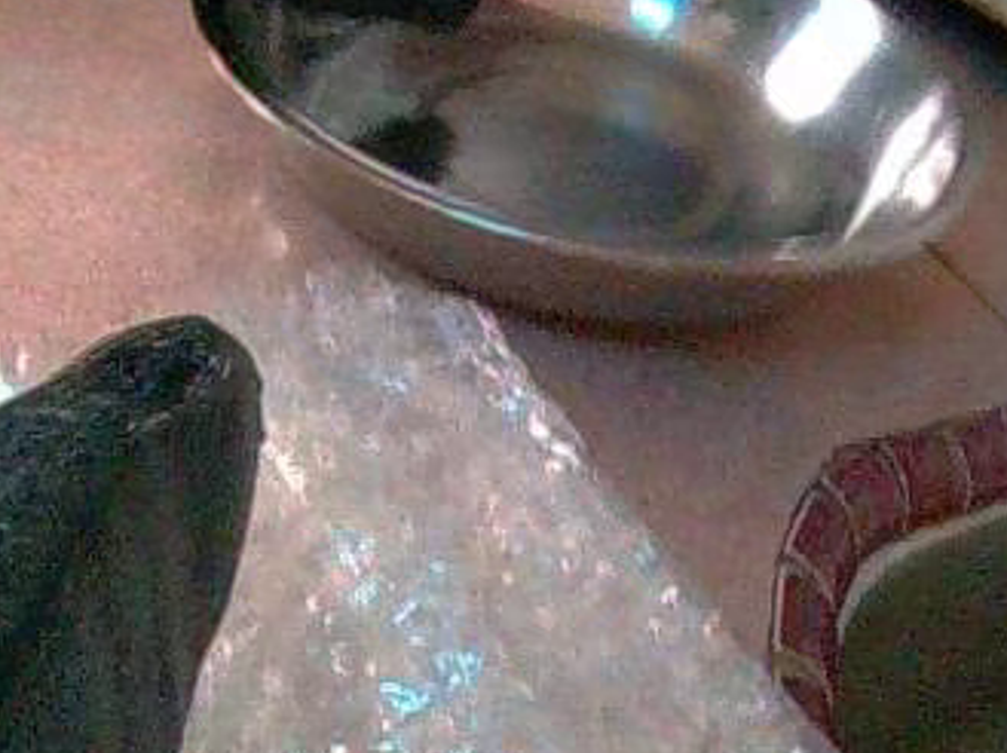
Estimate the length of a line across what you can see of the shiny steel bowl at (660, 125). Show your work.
True size ~ 15.3 cm
Edges: (204, 12), (959, 200)
Size in pixels = sqrt((959 - 204)**2 + (200 - 12)**2) = 778 px
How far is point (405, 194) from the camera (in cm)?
21.3
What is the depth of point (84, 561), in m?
0.067
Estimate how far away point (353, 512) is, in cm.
14.3
